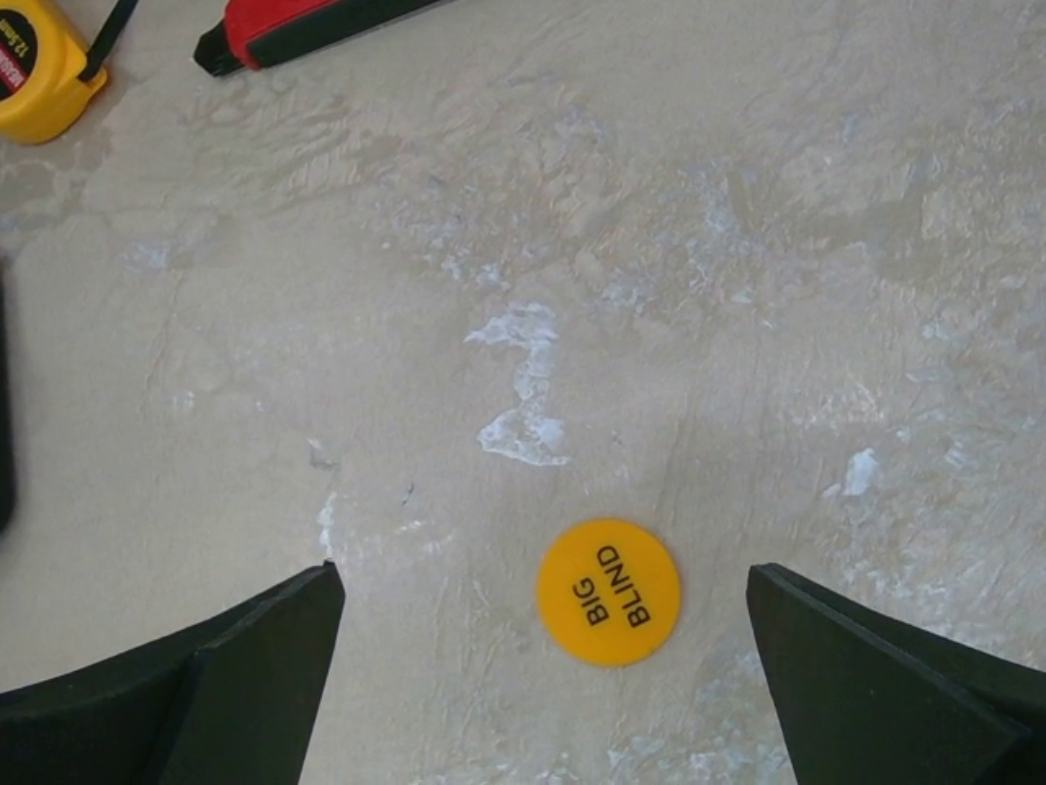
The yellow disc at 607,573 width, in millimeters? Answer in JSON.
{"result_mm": 48}

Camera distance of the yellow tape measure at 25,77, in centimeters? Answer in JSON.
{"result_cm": 28.1}

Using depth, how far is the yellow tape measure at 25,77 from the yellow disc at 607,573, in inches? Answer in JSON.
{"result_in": 11.8}

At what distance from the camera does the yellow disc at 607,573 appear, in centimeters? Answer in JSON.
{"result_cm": 24.1}

